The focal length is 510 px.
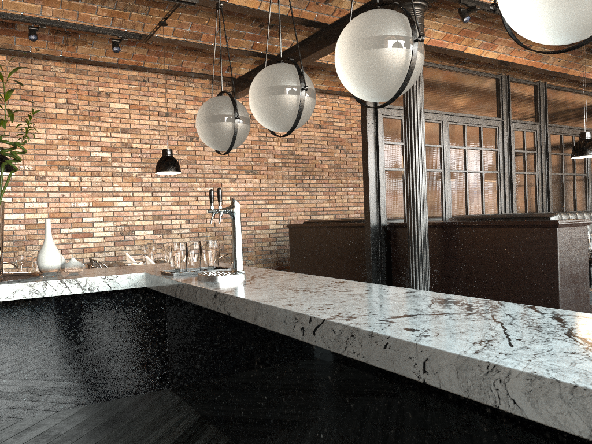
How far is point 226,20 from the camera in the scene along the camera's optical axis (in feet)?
20.5

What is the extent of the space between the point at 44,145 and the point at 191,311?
4843mm

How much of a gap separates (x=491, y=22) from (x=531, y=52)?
1.45 m

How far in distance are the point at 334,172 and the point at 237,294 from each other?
24.3ft

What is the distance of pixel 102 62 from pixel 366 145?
13.1 ft

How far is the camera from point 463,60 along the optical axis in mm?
8309

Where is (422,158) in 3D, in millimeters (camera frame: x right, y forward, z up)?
(1220, 4928, 608)

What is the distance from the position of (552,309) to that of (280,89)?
148 centimetres

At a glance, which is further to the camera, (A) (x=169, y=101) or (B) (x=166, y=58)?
(A) (x=169, y=101)

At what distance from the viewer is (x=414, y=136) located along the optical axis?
492 cm

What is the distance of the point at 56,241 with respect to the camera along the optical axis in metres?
7.07

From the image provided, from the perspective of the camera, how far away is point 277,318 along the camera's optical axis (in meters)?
1.99

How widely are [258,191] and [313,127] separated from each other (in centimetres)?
165

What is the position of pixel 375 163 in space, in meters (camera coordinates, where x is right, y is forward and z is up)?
(0.89, 5.76, 0.66)

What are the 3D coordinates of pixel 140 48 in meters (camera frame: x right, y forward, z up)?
(-2.14, 7.06, 2.39)

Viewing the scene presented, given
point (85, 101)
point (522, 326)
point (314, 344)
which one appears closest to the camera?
point (522, 326)

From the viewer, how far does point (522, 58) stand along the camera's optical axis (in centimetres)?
781

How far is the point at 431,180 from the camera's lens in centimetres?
623

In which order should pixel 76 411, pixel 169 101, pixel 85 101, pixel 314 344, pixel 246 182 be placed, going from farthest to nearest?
pixel 246 182 > pixel 169 101 > pixel 85 101 > pixel 76 411 > pixel 314 344

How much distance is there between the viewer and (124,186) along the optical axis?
24.8 ft

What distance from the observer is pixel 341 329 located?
1631 mm

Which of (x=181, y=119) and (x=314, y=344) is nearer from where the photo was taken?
(x=314, y=344)

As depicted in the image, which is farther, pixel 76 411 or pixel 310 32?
pixel 310 32
